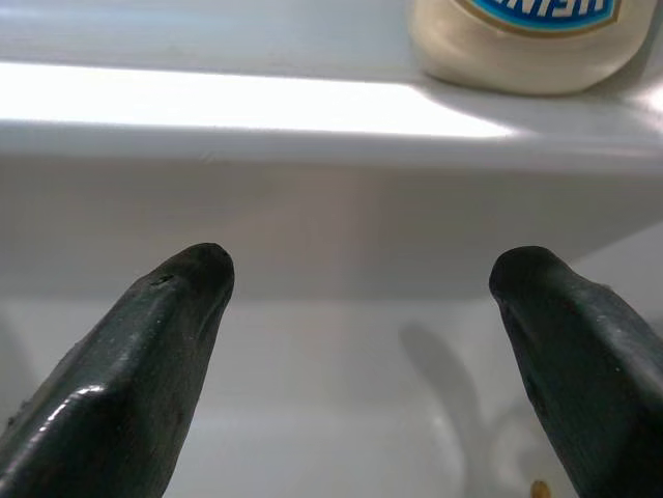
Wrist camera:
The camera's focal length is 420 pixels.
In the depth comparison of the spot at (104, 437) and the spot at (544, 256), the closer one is the spot at (104, 437).
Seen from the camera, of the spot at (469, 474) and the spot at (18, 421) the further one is the spot at (469, 474).
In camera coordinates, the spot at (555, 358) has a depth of 7.2 cm.
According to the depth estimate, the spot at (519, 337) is 8.6 cm from the camera.
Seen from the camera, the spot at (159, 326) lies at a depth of 6.3 cm.
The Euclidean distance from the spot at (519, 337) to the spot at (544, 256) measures 1.8 cm.
